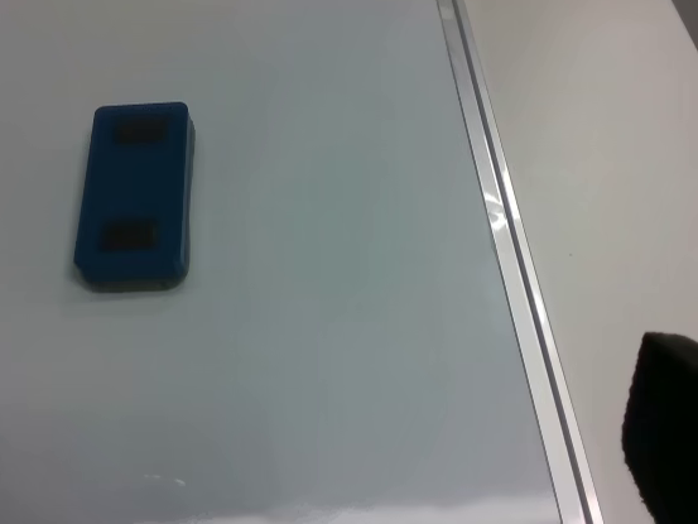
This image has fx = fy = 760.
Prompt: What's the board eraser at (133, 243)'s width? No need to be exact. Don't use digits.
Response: Six centimetres

